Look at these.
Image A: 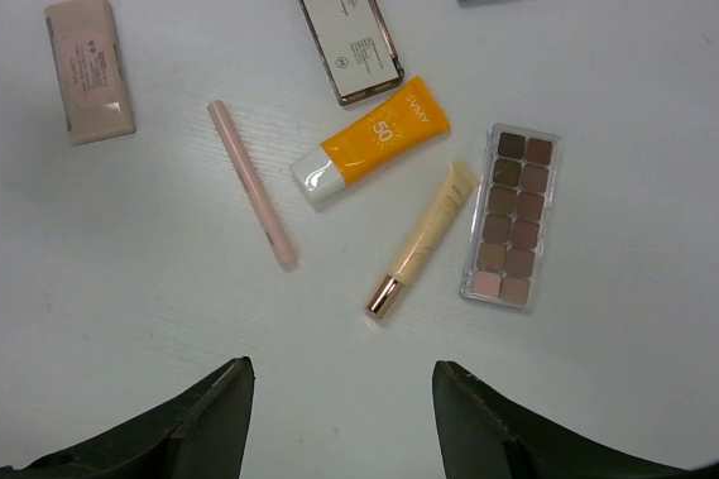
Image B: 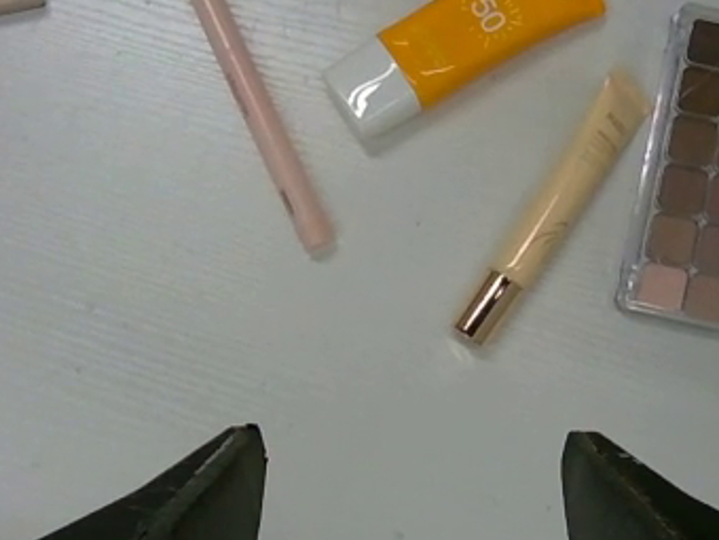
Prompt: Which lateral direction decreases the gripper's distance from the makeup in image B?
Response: right

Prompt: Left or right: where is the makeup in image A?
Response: left

